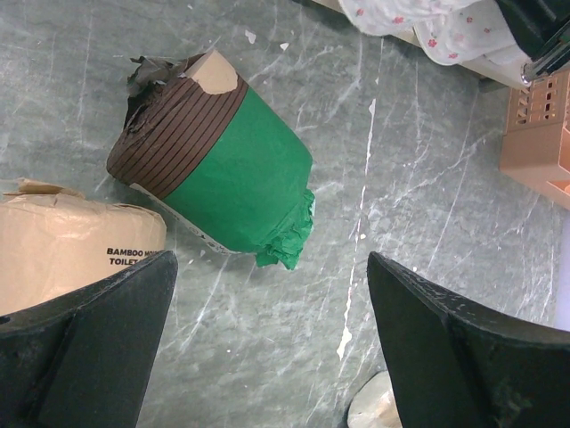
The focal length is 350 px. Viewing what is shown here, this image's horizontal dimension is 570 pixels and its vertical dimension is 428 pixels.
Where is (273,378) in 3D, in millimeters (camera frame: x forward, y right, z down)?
(373, -11, 174)

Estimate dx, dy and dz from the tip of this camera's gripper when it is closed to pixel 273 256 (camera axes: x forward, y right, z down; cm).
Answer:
(13.9, -1.0, 1.4)

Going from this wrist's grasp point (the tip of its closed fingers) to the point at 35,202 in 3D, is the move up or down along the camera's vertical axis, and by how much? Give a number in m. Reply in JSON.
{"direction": "up", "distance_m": 0.026}

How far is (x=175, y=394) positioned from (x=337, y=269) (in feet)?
0.704

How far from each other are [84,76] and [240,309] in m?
0.248

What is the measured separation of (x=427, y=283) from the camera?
11.1 centimetres

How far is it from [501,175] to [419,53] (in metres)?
0.278

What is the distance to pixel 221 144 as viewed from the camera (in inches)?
9.00

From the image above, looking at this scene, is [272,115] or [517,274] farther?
[517,274]

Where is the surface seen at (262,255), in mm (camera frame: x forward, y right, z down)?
(294, -18, 33)

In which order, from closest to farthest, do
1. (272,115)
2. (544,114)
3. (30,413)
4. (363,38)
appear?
1. (30,413)
2. (272,115)
3. (363,38)
4. (544,114)

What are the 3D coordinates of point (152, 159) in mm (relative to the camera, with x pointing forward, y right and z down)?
(220, -83, -36)

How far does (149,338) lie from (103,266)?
96 mm

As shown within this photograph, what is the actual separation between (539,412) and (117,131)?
1.022ft

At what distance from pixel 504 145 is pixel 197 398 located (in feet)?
2.048

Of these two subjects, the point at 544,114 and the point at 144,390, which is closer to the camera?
the point at 144,390

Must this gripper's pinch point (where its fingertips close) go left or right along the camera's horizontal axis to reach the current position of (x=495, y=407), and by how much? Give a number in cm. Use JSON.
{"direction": "right", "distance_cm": 4.2}

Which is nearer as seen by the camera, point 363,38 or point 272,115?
point 272,115

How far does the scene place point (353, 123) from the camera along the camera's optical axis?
1.397ft

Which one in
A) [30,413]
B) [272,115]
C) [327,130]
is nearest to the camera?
[30,413]

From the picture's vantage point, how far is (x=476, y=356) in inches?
2.94

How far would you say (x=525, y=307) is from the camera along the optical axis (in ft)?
2.184

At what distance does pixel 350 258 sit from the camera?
427mm

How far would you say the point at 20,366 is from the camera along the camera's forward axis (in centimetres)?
5.4

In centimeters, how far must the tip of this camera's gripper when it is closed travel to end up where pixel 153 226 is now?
11.3

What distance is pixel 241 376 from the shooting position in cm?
35.2

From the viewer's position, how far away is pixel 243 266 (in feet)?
1.154
